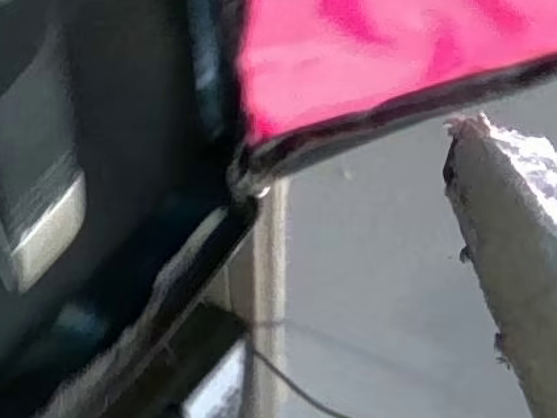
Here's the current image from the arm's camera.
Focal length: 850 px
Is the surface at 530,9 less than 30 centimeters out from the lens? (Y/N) N
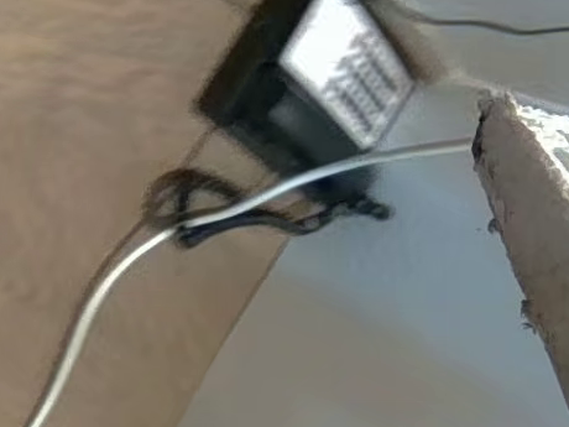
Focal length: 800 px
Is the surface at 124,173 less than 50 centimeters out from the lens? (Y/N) N
